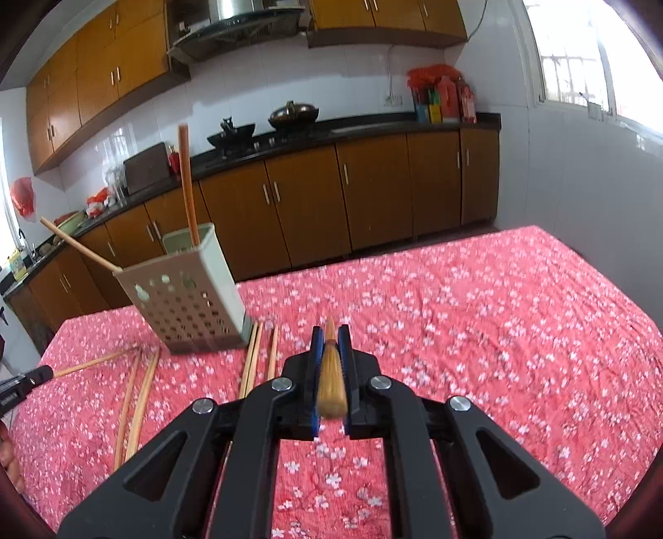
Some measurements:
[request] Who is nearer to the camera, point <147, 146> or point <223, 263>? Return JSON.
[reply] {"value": "point <223, 263>"}
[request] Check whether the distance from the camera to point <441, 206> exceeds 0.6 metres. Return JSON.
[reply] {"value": true}
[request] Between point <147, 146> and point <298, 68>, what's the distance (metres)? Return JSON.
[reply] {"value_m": 1.28}
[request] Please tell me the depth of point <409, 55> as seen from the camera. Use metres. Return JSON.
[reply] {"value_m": 1.40}
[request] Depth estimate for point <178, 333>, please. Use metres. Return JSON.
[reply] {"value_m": 0.27}
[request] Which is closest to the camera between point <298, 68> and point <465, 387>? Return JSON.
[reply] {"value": "point <465, 387>"}
